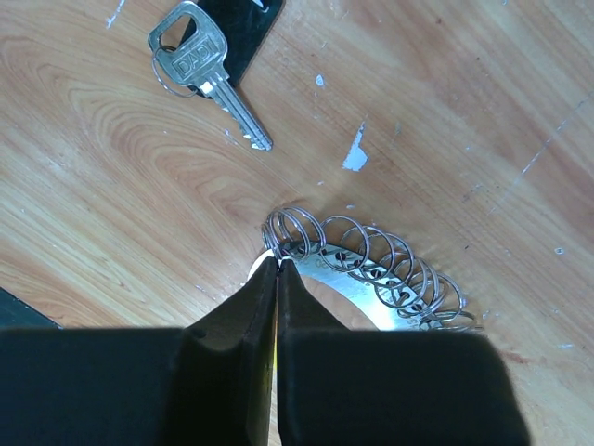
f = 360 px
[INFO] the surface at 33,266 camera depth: 212 mm
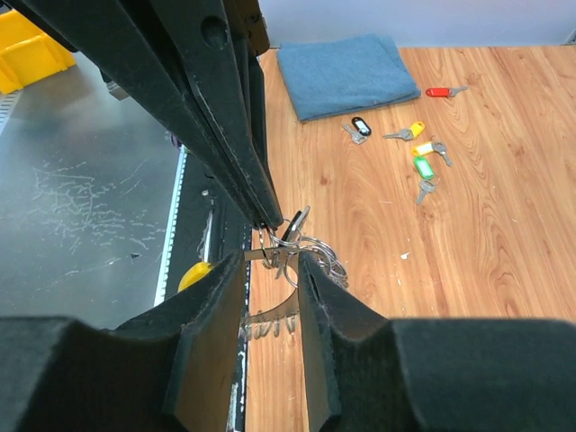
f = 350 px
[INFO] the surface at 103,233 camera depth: 534 mm
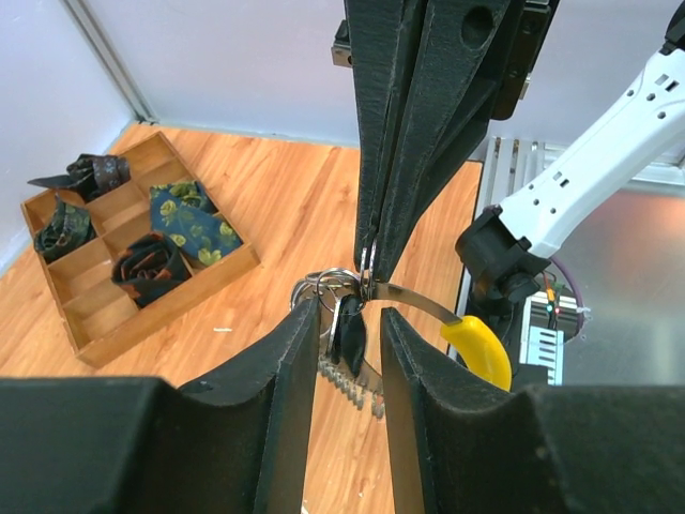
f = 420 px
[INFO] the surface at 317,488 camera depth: 445 mm
